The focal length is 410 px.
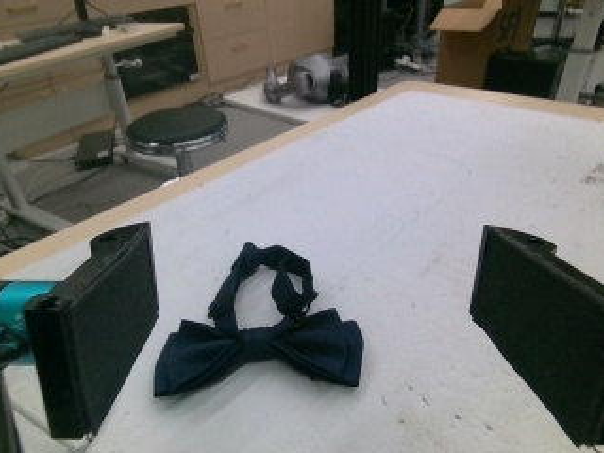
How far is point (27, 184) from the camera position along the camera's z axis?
1.941 m

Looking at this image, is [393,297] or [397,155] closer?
[393,297]

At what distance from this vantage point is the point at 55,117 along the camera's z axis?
1650mm

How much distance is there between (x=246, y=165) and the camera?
1.510ft

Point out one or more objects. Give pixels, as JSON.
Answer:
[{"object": "bow tie", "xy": [267, 340]}]

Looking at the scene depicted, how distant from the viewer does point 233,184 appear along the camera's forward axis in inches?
16.68

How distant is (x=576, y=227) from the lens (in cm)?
33.4

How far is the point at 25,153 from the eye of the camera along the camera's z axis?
219.0 cm

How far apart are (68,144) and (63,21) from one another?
67.6 cm

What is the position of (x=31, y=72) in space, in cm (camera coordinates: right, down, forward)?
(-78.9, -44.9, 112.5)

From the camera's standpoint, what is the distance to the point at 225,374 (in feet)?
0.742

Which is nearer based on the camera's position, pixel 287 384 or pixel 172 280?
pixel 287 384

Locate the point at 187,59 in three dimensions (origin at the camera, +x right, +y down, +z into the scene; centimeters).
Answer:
(-82.1, -119.9, 286.7)

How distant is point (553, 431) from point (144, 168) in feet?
6.856

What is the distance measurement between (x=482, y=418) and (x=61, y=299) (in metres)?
0.206

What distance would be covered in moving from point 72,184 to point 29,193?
201mm

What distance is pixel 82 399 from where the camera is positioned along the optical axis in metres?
0.064

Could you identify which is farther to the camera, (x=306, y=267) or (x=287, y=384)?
(x=306, y=267)
